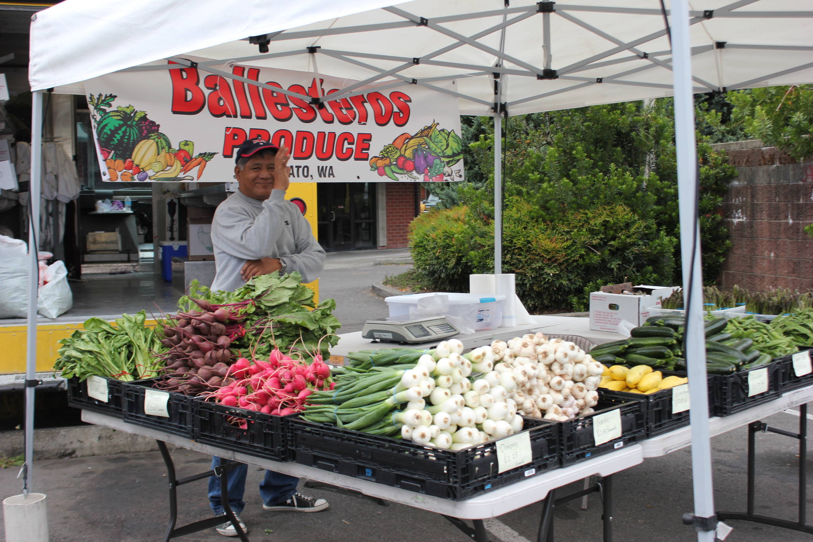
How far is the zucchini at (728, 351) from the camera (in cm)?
329.9
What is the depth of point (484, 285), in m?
5.285
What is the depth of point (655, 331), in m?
3.629
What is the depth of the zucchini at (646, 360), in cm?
339.3
